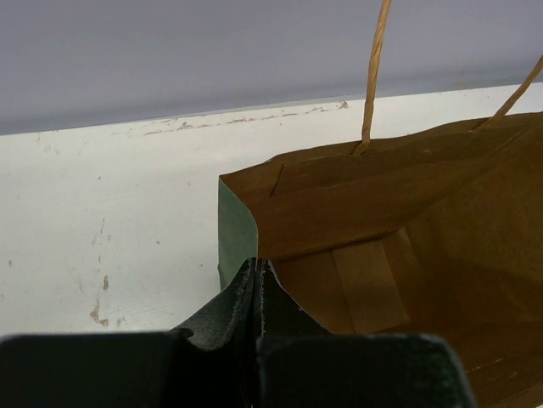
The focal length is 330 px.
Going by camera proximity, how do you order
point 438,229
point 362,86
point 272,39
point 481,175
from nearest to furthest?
point 481,175
point 438,229
point 272,39
point 362,86

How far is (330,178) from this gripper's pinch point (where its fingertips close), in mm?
68

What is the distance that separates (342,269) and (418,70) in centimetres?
34.1

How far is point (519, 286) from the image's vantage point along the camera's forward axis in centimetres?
22.6

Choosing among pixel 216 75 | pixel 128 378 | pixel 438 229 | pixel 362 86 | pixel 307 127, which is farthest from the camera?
pixel 362 86

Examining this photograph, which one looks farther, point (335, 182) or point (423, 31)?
point (423, 31)

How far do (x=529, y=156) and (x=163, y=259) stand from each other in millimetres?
347

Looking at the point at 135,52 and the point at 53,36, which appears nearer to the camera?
the point at 53,36

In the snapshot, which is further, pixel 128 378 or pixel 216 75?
pixel 216 75

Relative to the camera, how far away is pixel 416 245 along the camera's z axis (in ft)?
1.111

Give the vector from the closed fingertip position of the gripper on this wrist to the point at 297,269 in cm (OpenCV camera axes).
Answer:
(3.1, 4.5, 22.2)

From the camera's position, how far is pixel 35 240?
36.2 cm

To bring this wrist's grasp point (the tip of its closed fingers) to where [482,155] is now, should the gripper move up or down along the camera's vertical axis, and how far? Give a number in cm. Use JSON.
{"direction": "up", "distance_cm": 5.8}

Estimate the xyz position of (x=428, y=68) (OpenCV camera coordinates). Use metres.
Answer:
(0.234, -0.214, 0.508)

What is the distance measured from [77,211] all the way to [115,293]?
108 millimetres

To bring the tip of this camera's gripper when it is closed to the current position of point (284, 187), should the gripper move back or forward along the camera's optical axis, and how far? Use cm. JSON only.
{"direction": "forward", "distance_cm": 3.1}

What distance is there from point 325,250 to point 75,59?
0.335 metres

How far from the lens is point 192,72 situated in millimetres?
401

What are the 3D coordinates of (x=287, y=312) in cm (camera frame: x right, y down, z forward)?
(0.3, 2.9, 9.0)

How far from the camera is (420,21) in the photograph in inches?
16.15

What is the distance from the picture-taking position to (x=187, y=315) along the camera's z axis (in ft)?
1.183

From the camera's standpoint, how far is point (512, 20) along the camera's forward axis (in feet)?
1.482

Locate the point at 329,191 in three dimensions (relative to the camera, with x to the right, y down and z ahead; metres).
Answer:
(0.033, -0.009, 0.206)

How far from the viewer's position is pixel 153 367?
0.032 metres

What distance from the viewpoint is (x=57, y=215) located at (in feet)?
1.229

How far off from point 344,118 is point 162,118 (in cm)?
25.4

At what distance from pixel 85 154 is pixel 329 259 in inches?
12.69
